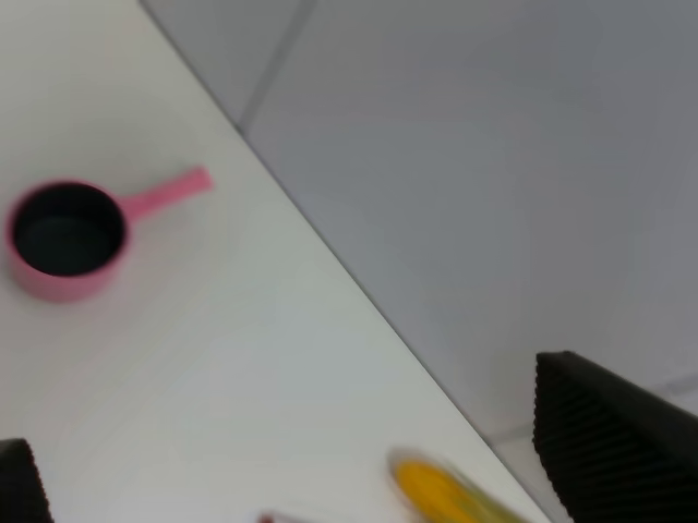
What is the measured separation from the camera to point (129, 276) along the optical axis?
1.734ft
